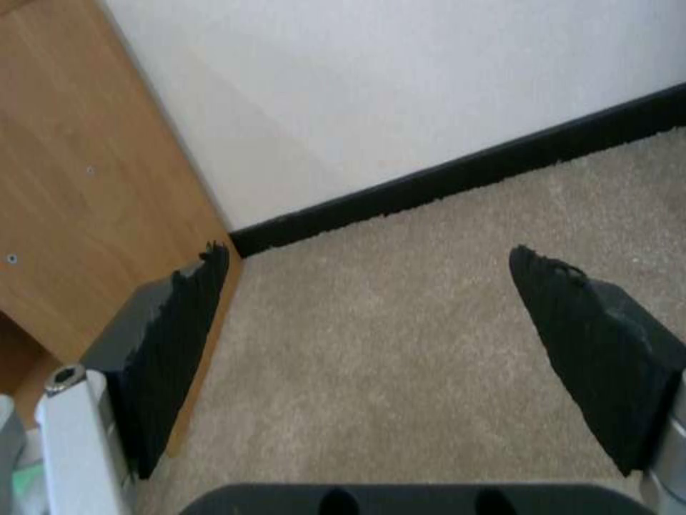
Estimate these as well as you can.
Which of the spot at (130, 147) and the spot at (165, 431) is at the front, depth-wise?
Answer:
the spot at (165, 431)
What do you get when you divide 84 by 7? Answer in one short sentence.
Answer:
84 divided by 7 is 12.
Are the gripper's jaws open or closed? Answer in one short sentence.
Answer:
The gripper's jaws are open.
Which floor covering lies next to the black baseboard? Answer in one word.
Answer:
Carpet
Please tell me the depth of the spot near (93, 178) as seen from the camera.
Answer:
0.471 m
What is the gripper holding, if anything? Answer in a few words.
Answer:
Nothing at all
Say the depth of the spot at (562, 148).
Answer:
0.553 m
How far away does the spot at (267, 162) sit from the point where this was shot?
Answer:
0.635 m
